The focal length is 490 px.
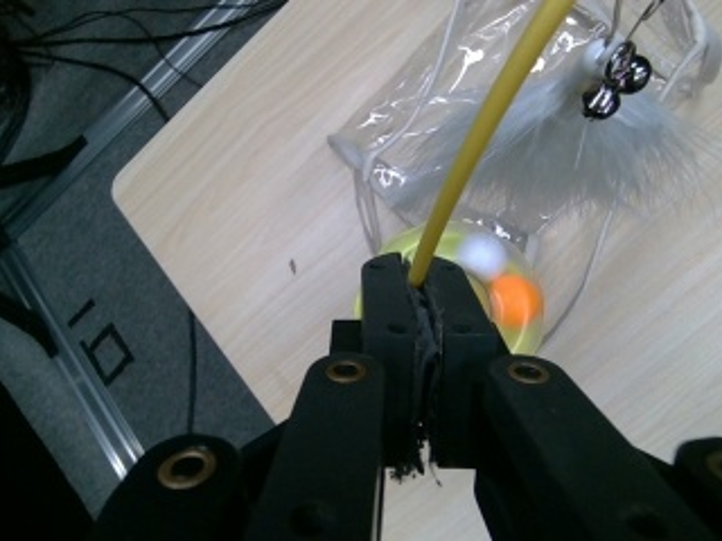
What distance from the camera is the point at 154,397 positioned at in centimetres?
120.7

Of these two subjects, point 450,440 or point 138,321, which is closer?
point 450,440

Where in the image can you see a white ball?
(481,258)

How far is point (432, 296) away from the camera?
4.15 inches

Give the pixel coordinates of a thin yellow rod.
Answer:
(486,125)

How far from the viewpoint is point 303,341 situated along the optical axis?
0.474 meters

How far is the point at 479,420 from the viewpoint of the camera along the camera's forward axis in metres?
0.080

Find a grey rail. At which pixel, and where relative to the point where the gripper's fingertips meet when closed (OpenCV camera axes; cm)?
(91, 373), offset (-70.2, 25.6, 114.2)

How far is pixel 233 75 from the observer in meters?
0.517

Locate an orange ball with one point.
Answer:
(515, 300)

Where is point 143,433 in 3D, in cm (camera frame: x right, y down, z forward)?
(-53.6, 40.3, 120.6)

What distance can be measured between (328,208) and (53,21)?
4.600 ft

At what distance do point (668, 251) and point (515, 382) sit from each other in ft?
1.335

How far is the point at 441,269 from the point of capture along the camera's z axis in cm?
12.9

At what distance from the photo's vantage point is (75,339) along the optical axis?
1.278 meters

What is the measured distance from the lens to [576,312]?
16.40 inches

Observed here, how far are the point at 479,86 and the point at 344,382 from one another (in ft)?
1.433

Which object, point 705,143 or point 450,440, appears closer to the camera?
point 450,440

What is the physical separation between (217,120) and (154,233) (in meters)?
0.138

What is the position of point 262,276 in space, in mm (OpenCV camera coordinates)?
(-98, 6, 490)

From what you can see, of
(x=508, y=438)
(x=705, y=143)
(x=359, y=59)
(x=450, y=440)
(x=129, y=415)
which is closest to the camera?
(x=508, y=438)
